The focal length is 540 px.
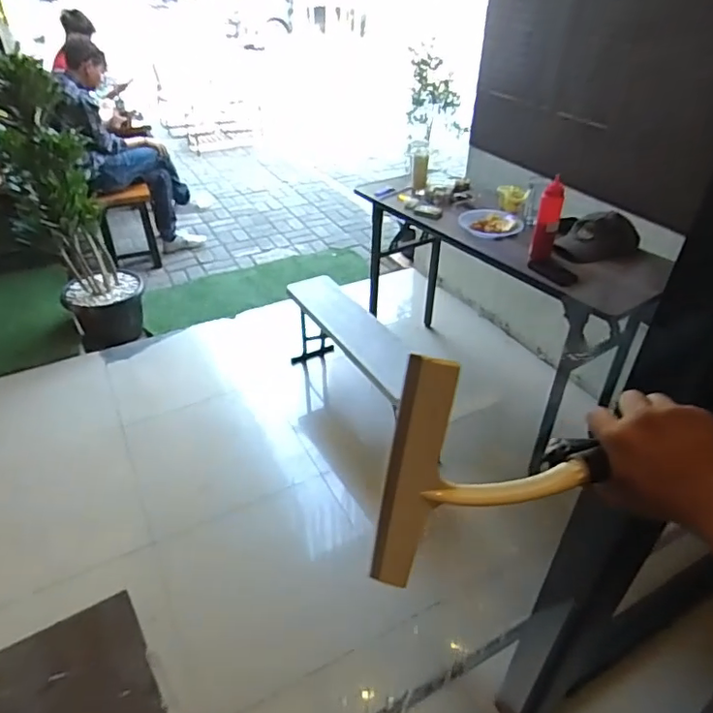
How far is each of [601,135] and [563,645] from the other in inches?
76.30

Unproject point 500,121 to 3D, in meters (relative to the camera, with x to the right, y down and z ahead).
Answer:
(0.677, -1.106, 2.544)

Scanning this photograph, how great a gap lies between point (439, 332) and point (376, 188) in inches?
36.38

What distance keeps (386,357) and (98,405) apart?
113.2 cm

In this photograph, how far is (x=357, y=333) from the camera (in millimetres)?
2111

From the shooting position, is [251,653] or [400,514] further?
[251,653]

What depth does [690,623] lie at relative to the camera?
3.828ft

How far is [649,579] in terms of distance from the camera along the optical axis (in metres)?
1.209

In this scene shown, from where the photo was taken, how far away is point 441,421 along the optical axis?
345 mm

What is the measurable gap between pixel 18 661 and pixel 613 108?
2.577 metres

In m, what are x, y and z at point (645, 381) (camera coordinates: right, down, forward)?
(0.343, 0.029, 0.641)

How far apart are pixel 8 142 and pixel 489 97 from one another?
6.831 ft

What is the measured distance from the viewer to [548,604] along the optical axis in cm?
96.1

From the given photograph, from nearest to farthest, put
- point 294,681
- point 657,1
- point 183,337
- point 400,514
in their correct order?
point 400,514 < point 294,681 < point 657,1 < point 183,337

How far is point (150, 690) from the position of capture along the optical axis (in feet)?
4.779

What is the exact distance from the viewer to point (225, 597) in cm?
168.3

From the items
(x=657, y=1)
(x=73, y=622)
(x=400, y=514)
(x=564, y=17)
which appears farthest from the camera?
(x=564, y=17)

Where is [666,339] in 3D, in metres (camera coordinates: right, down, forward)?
(0.352, -0.019, 0.612)

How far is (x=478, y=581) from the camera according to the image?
1.543 m

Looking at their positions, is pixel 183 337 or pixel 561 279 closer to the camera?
pixel 561 279

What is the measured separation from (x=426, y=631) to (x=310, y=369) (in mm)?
1189

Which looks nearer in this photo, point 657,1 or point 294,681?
point 294,681

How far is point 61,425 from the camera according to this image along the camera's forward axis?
202.6cm
